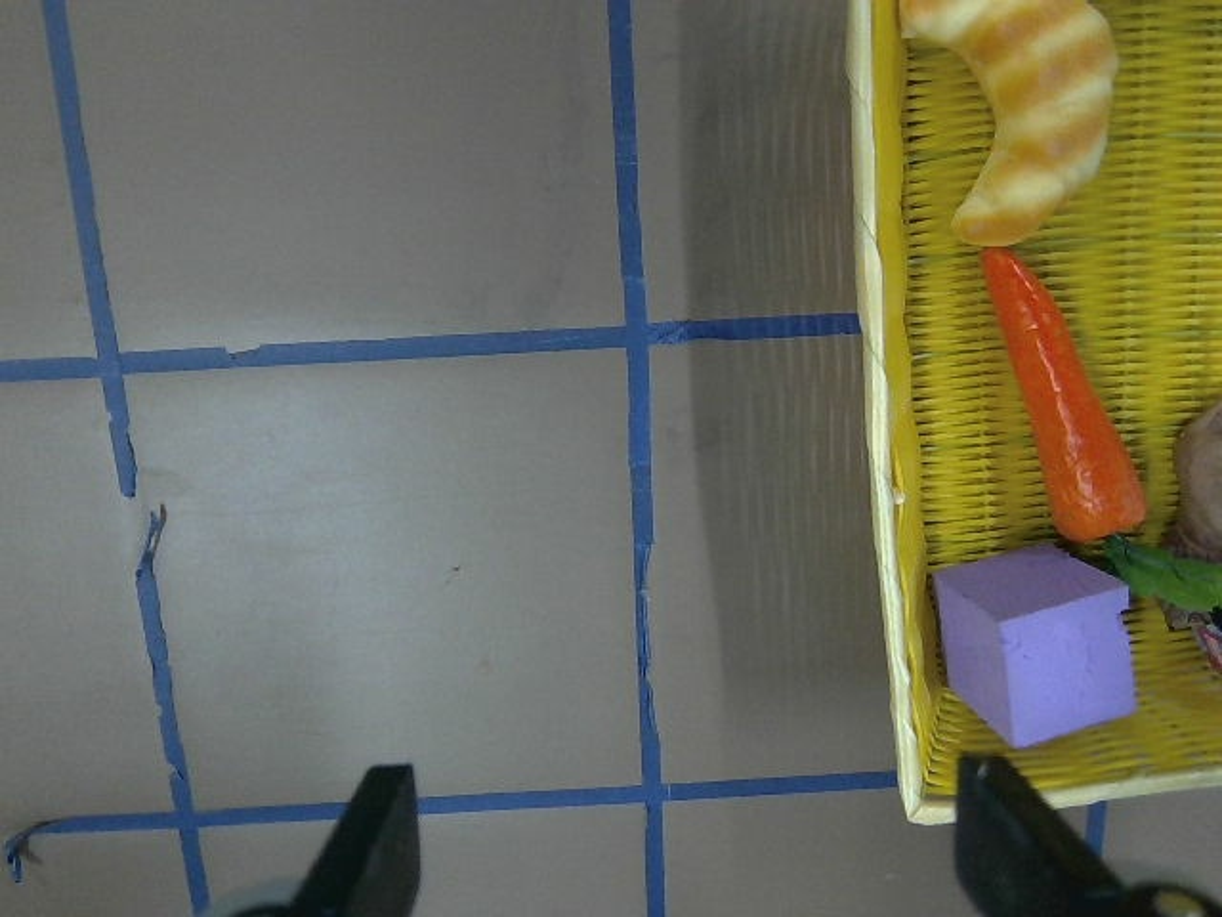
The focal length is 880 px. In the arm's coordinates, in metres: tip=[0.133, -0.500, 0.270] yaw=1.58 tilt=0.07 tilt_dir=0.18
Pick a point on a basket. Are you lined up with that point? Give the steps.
Basket: pixel (1127, 256)
Where the gripper would land: (635, 491)
Gap right in the image ≈ 0.227 m
Gap up in the image ≈ 0.107 m
Image right, in the arm's axes = (cos(yaw), sin(yaw)) = (cos(1.58), sin(1.58)) = (-0.009, 1.000)
Image up, in the arm's axes = (-sin(yaw), cos(yaw)) = (-1.000, -0.009)
Move = gap right × image right + gap up × image up = 0.227 × (-0.009, 1.000) + 0.107 × (-1.000, -0.009) = (-0.109, 0.226) m
Target = tip + move = (0.133, -0.500) + (-0.109, 0.226) = (0.024, -0.274) m
Length of the move = √((-0.109)² + 0.226²) = 0.251 m
Lined up (within 0.02 m)? 0.251 ≥ 0.02, so no
